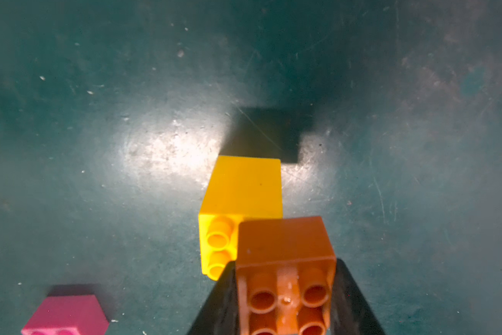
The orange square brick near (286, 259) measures 3 centimetres across.
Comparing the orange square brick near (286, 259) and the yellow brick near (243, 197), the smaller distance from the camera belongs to the orange square brick.
